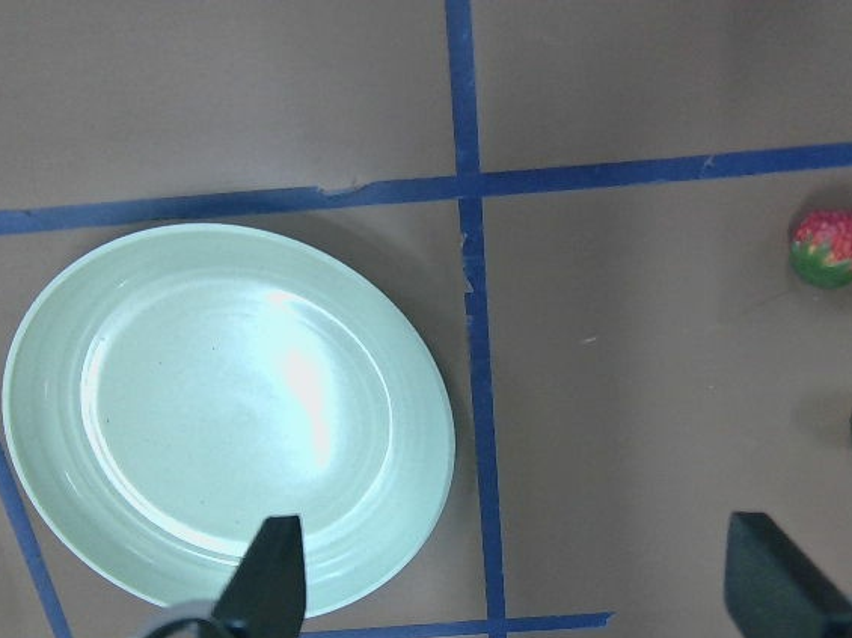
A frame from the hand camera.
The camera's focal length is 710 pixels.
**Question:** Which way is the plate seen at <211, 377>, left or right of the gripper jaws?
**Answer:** Left

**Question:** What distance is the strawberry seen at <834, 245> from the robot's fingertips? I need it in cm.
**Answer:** Approximately 20 cm

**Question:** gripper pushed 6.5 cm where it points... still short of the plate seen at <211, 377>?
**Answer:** Yes

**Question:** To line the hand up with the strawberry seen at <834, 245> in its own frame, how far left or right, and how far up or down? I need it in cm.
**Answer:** 13 cm right; 6 cm up

